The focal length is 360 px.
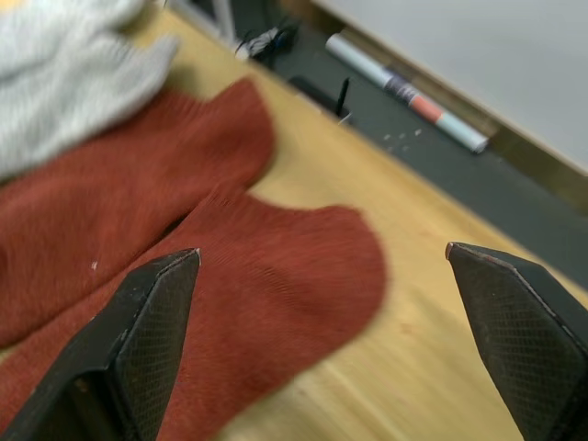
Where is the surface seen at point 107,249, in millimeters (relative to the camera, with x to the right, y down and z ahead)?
(-95, 16, 181)

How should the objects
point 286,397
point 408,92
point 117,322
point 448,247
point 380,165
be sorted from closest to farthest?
point 117,322, point 448,247, point 286,397, point 380,165, point 408,92

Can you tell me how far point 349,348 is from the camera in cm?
16.8

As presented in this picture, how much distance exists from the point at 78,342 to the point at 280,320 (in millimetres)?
111

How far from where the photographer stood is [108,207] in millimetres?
197

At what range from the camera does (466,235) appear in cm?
19.1

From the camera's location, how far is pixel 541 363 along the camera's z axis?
0.066 m

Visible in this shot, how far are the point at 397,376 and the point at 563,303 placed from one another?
0.375 feet

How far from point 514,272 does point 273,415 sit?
0.396ft

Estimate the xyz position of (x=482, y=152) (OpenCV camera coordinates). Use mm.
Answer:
(545, -192, 1041)

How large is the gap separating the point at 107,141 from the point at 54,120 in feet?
0.129

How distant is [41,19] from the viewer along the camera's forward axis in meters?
0.271

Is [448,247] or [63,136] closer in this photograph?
[448,247]

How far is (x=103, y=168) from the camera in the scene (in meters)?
0.210

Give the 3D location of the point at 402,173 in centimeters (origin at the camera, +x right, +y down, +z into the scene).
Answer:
(6.4, -2.7, 21.3)

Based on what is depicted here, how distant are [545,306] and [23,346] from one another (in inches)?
7.52

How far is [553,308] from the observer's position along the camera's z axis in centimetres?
6.4

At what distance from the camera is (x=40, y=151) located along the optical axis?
220 millimetres

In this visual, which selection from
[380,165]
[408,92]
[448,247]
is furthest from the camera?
[408,92]

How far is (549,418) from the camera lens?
2.54 inches

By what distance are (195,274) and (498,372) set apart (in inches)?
3.10

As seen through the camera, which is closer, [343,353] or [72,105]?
[343,353]

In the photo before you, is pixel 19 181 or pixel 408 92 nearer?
pixel 19 181
